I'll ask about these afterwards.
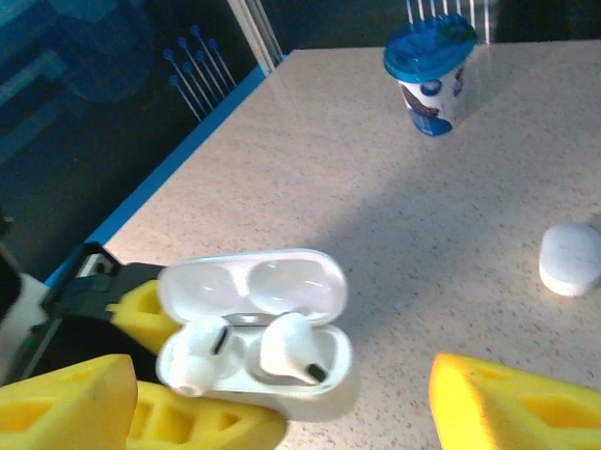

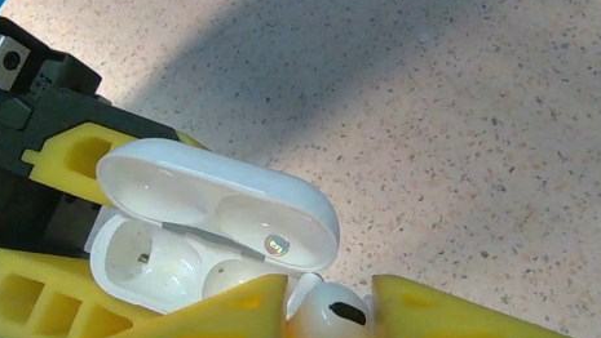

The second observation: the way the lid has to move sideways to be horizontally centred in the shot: right.
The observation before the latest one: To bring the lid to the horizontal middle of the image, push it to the left.
